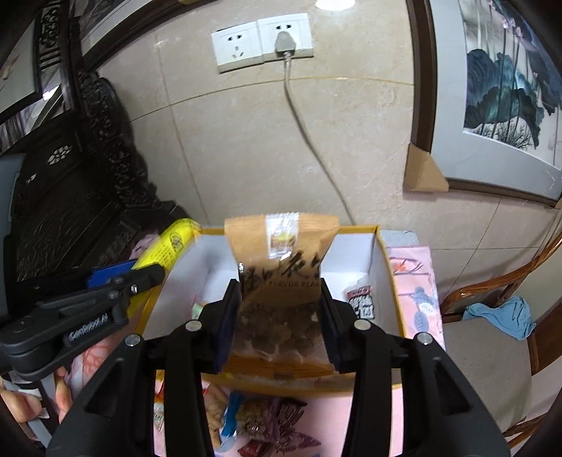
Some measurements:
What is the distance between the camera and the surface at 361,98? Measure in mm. approximately 302 mm
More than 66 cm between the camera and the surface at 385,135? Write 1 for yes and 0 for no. 0
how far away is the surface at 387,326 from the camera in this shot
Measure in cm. approximately 23.5 cm
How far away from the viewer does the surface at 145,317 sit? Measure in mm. approximately 237 mm
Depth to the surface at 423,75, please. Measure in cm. approximately 22.0 cm
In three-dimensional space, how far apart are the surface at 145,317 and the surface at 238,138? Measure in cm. approximately 35.6 cm
